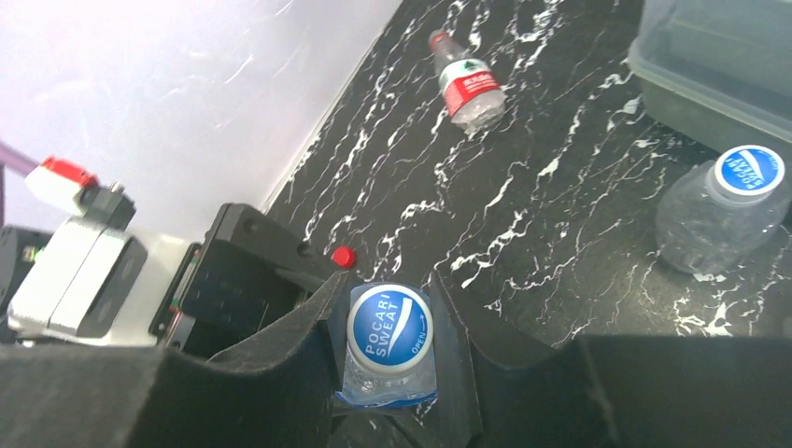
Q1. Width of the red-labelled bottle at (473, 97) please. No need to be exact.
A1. 7 centimetres.

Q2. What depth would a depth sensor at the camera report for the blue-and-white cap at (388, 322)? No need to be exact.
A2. 13 centimetres.

